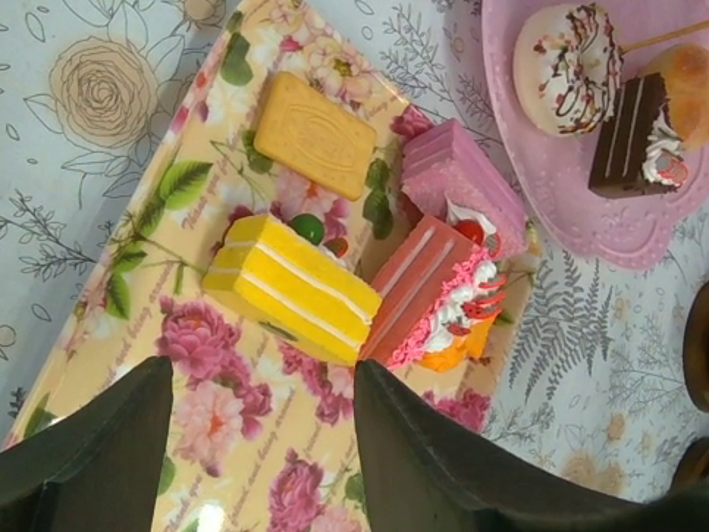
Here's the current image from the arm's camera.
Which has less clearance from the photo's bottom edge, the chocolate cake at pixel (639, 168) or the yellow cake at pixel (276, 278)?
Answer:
The yellow cake
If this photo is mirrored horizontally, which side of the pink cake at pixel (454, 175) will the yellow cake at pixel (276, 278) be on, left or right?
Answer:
Right
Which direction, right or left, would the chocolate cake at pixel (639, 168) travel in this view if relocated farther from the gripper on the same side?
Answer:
Right
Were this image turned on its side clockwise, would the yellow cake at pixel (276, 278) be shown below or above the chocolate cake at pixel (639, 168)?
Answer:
Above
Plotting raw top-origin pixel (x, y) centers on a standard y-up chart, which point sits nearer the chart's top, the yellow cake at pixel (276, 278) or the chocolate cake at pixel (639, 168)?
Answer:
The yellow cake
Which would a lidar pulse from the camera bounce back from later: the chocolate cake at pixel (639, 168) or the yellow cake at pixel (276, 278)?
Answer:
The chocolate cake
